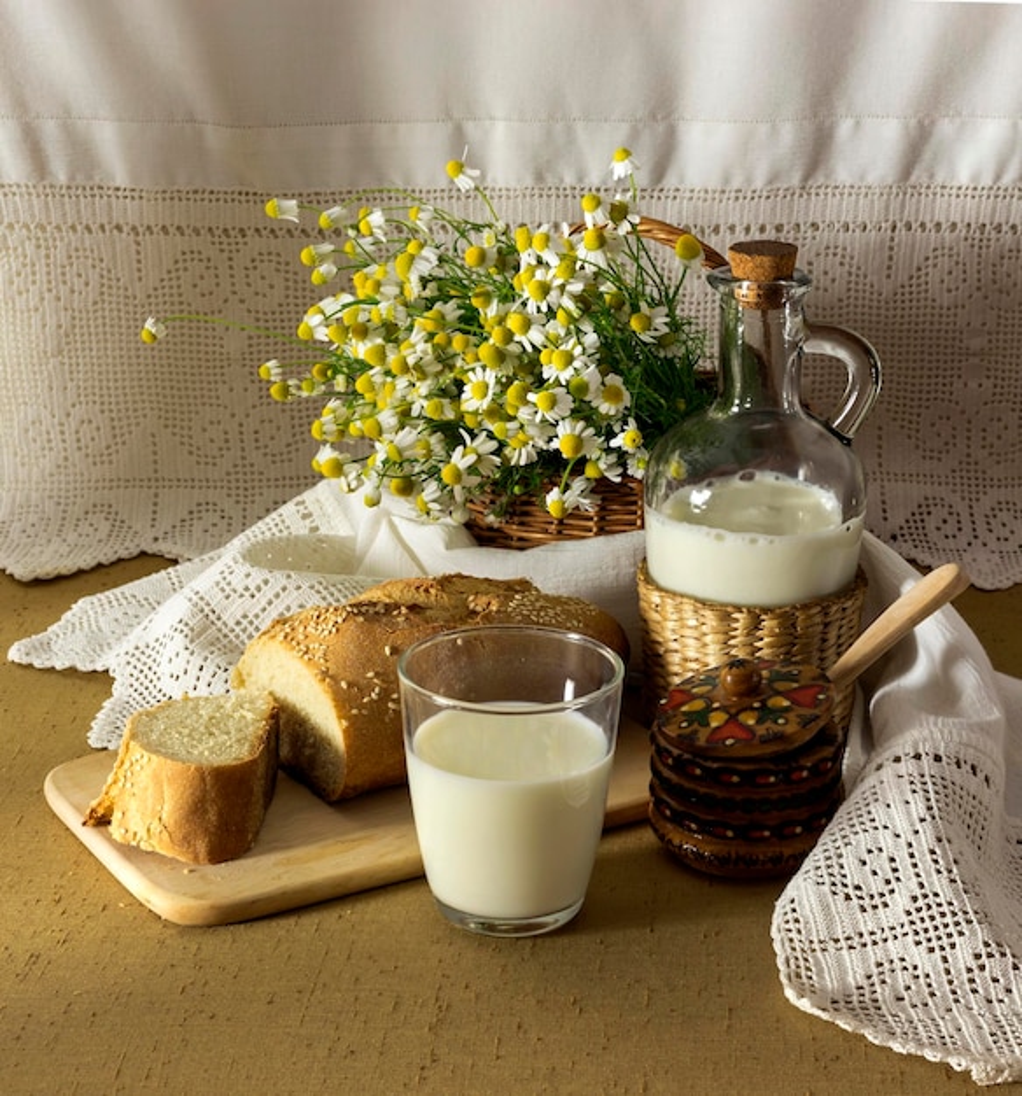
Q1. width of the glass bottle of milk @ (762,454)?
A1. Somewhere near 0.08 metres.

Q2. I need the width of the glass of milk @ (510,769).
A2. I'd say 0.07 metres.

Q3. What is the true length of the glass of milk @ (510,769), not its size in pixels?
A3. I'd put the glass of milk @ (510,769) at 0.11 metres.

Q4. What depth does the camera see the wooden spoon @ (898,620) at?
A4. It's 0.91 metres away.

